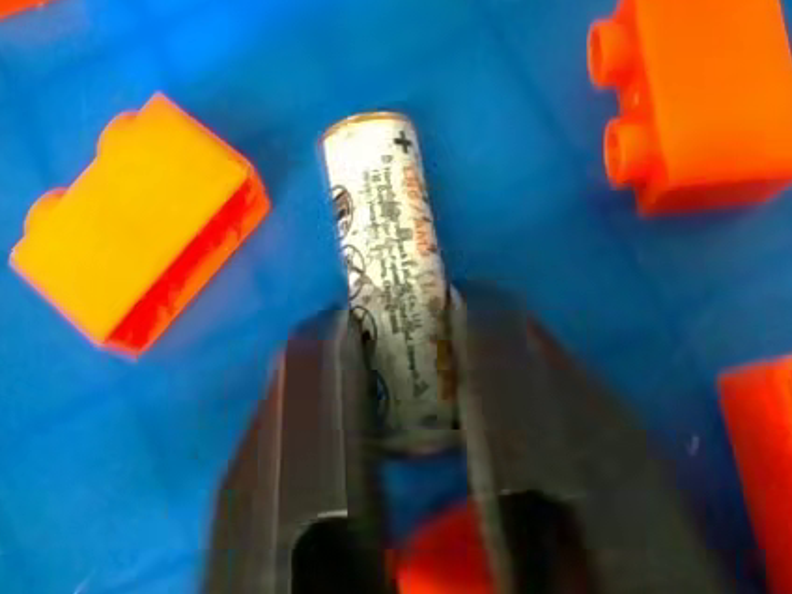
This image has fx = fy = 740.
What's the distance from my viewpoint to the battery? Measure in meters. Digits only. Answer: 0.097
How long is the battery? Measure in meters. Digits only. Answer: 0.050
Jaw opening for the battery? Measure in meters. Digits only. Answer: 0.013
